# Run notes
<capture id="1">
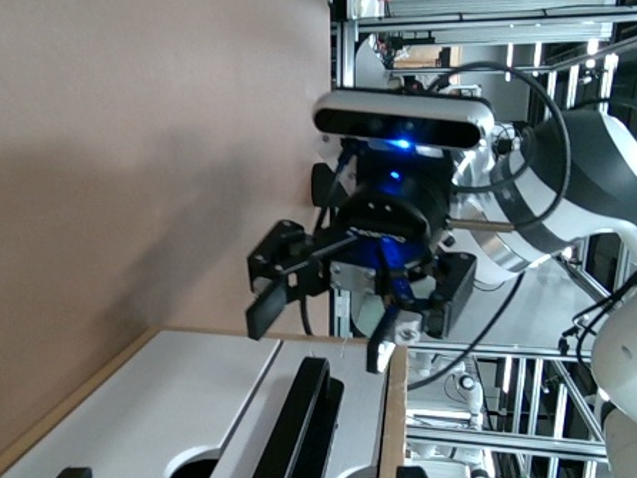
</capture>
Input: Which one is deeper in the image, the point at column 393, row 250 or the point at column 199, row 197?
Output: the point at column 199, row 197
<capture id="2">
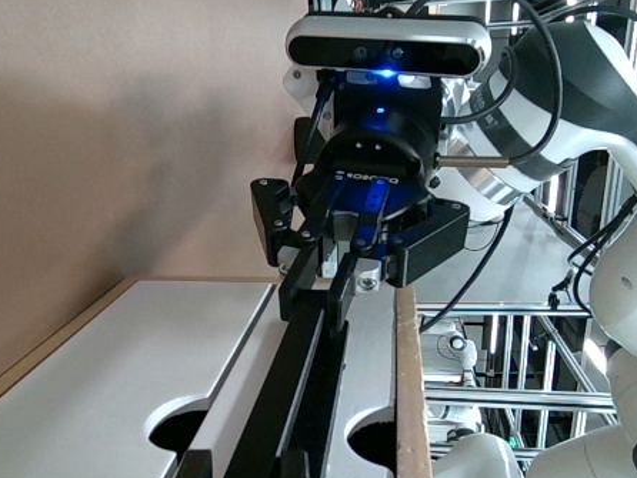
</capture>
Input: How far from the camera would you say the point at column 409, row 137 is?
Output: 31.9 centimeters
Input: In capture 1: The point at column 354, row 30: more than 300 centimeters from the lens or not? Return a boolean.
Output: false
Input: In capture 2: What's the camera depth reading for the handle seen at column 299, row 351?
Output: 20.1 centimeters
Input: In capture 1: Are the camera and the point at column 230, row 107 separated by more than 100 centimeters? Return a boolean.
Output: false
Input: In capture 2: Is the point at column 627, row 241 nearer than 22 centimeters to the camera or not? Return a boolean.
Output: false
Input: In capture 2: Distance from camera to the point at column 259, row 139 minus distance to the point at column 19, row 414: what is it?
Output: 60.3 centimeters
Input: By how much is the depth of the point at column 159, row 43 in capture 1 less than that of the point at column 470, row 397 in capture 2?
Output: 104.5 centimeters
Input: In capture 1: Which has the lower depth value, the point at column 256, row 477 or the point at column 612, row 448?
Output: the point at column 256, row 477
